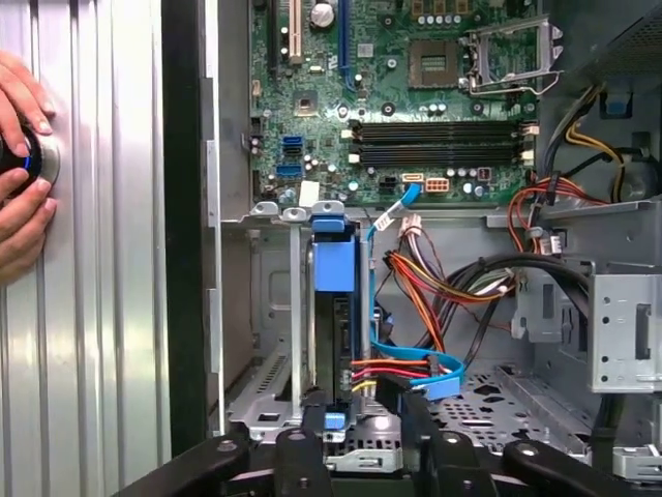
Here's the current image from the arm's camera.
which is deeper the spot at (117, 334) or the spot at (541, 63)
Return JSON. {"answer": "spot at (117, 334)"}
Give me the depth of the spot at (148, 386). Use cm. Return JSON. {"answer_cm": 39.3}
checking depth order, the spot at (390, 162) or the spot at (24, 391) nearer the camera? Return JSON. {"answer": "spot at (390, 162)"}
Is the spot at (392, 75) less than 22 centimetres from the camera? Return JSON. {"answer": false}
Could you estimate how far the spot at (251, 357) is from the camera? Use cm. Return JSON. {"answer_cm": 36.0}
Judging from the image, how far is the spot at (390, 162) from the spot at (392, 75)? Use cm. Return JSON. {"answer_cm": 7.6}
